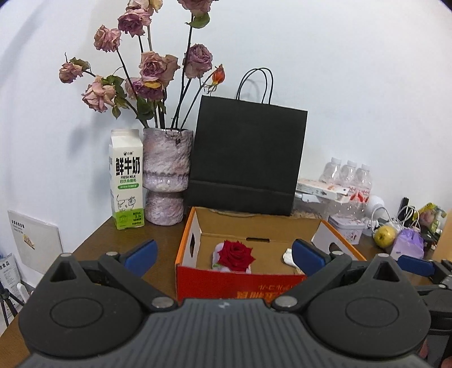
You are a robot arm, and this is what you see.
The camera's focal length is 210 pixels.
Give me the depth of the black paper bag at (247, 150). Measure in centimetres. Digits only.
46.7
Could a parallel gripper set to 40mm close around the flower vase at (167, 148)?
no
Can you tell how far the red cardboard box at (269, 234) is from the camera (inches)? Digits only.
19.5
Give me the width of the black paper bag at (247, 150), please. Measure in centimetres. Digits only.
24.8
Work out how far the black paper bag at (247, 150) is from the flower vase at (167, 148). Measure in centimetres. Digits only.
17.9
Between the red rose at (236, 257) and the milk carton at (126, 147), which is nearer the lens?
red rose
